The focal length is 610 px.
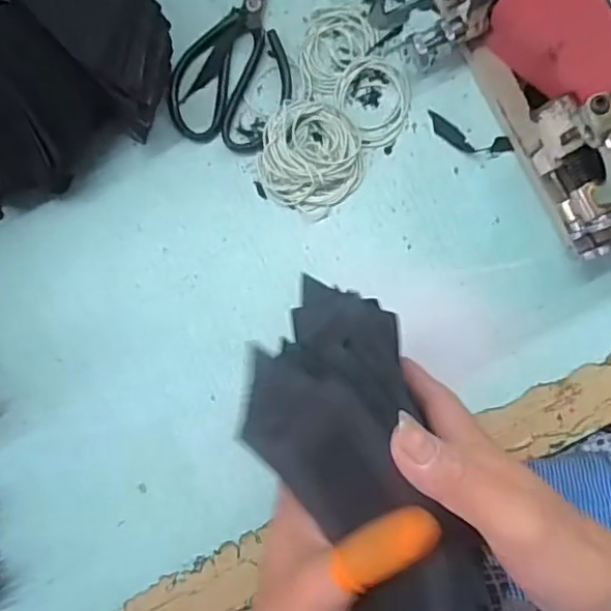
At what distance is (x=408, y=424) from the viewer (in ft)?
0.73

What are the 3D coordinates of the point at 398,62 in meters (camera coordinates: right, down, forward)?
(0.069, -0.181, 0.472)

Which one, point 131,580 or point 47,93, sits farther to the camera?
point 131,580

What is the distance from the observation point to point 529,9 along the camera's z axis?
1.294 ft

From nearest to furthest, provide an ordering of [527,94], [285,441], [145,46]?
[285,441] → [145,46] → [527,94]

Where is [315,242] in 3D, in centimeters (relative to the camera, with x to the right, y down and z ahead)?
(0.7, -4.7, 47.2)

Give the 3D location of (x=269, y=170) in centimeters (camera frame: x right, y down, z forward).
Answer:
(-2.7, -10.1, 46.6)

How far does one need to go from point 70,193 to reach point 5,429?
0.19m

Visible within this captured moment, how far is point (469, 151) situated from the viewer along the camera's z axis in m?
0.47

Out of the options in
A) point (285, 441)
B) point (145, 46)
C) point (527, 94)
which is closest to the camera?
point (285, 441)

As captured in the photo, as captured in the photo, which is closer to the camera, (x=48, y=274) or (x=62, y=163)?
(x=62, y=163)

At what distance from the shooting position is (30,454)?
46.2 cm

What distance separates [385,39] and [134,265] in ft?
0.84

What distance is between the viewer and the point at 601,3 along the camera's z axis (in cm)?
34.1

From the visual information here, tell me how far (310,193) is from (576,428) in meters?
0.27

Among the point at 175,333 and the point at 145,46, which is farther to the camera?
the point at 175,333

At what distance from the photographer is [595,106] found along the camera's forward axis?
0.35 metres

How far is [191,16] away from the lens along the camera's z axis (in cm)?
47.4

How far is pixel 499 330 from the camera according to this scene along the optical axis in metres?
0.47

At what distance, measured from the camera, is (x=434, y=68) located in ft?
1.56

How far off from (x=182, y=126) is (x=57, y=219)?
12.0cm

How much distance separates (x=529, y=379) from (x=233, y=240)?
0.25 metres

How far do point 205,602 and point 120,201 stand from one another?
0.32 metres
